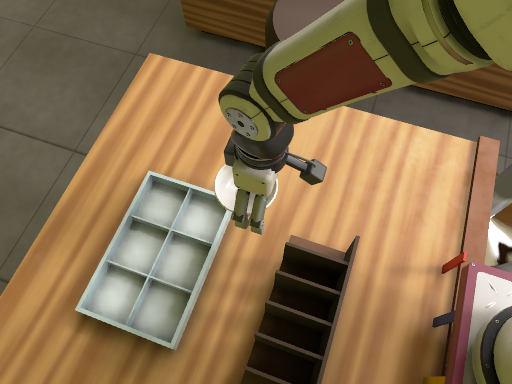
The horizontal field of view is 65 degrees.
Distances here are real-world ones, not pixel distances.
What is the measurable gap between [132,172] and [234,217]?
0.360 metres

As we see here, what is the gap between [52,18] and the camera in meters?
2.153

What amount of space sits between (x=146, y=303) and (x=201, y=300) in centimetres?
9.8

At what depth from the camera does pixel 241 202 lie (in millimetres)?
558

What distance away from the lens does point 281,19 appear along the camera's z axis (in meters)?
1.049

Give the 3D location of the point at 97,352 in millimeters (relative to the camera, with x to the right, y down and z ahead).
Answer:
(-273, 277, 696)

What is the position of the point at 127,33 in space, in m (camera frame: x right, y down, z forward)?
(-0.668, -0.823, 2.097)

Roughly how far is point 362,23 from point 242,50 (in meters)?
1.900

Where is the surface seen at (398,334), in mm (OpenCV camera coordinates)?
(247, 247, 700)

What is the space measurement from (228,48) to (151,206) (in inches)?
57.14

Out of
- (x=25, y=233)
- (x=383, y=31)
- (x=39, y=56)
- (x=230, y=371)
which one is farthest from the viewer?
(x=39, y=56)

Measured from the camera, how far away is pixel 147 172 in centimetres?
84.3

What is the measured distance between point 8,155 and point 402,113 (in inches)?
70.41

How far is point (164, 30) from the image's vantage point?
6.896ft

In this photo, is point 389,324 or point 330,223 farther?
point 330,223

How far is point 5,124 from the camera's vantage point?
1869 millimetres

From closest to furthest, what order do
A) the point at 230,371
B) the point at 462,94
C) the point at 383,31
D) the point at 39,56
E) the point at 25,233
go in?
the point at 383,31
the point at 230,371
the point at 25,233
the point at 462,94
the point at 39,56

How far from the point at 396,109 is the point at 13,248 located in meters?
1.748

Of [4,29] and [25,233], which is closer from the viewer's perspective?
[25,233]

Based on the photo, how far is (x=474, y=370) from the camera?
0.552 metres

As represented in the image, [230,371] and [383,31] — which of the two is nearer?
[383,31]

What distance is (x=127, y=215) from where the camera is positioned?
768mm

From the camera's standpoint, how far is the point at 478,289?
60.2 centimetres
